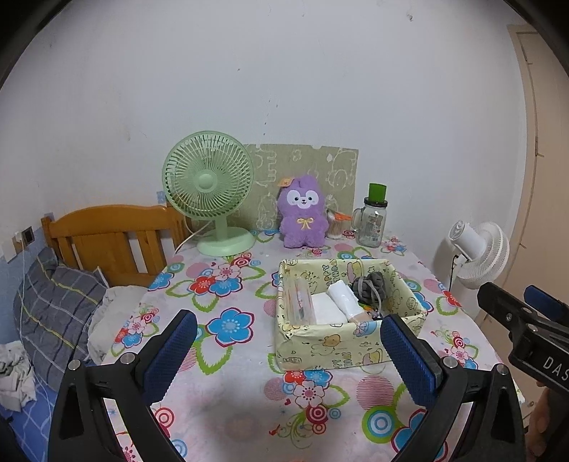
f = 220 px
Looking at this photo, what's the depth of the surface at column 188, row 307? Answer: 380 mm
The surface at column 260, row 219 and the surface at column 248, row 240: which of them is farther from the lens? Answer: the surface at column 260, row 219
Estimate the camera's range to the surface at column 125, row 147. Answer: 603 mm
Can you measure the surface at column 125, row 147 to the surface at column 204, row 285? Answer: 605 mm
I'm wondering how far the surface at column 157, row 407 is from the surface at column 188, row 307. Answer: 214 mm
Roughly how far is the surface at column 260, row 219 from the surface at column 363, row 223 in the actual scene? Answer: 332 mm
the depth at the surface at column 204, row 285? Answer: 449 mm
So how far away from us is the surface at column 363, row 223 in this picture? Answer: 623 mm
